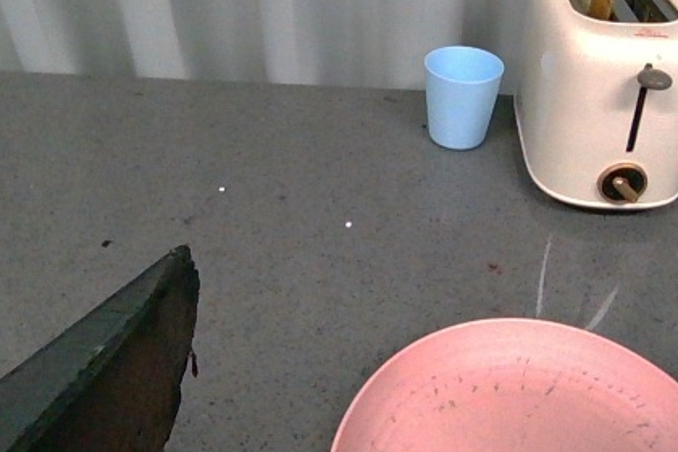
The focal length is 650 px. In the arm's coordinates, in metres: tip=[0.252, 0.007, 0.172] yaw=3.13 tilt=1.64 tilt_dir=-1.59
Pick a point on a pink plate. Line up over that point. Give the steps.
Pink plate: at (543, 425)
Spot straight below the gripper: below the image
Gap right in the image ≈ 0.083 m
Gap up in the image ≈ 0.188 m
Image right, in the arm's axes = (cos(yaw), sin(yaw)) = (cos(3.13), sin(3.13)) = (-1.000, 0.012)
Image up, in the arm's axes = (-sin(yaw), cos(yaw)) = (-0.012, -1.000)
Move = gap right × image right + gap up × image up = 0.083 × (-1.000, 0.012) + 0.188 × (-0.012, -1.000) = (-0.085, -0.187) m
New position = tip + move = (0.252, 0.007) + (-0.085, -0.187) = (0.167, -0.180) m
Distance to move = √((-0.085)² + (-0.187)²) = 0.205 m
Already lined up (within 0.02 m)? 0.205 ≥ 0.02, so no
